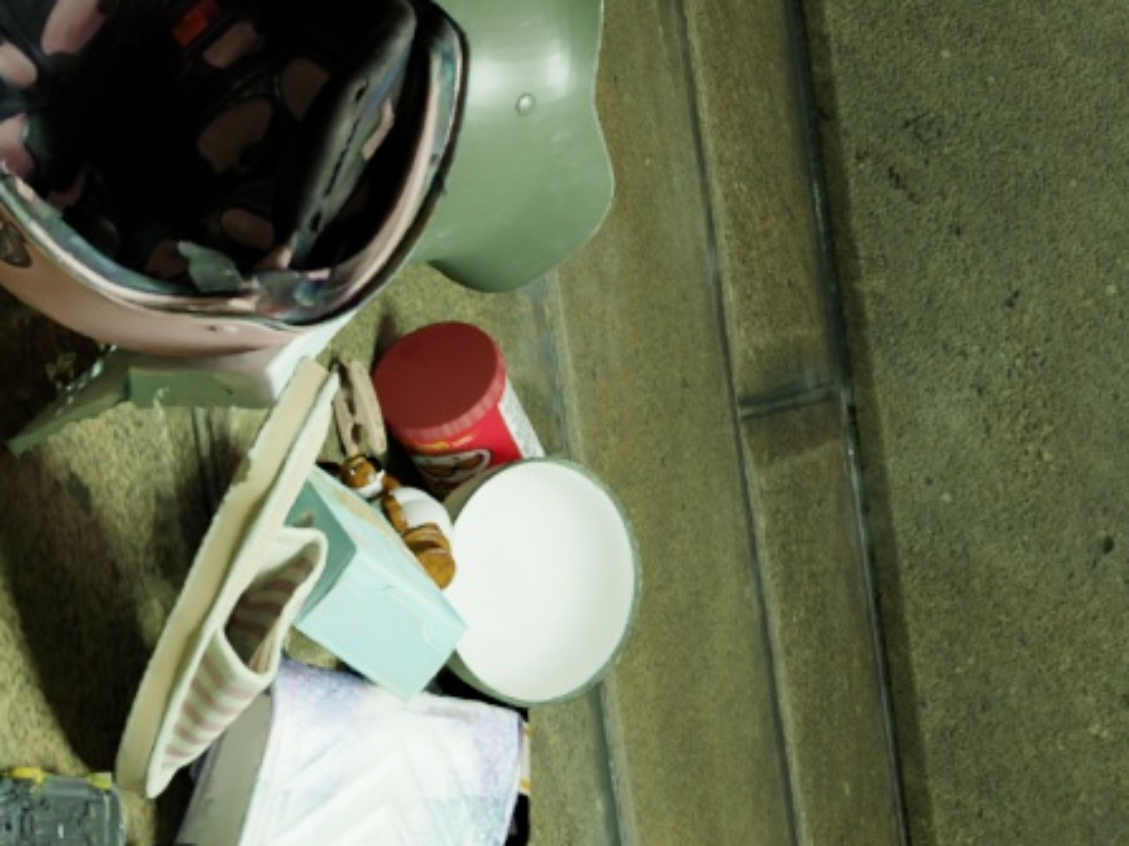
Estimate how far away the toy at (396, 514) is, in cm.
129.1
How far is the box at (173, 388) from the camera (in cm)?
107.0
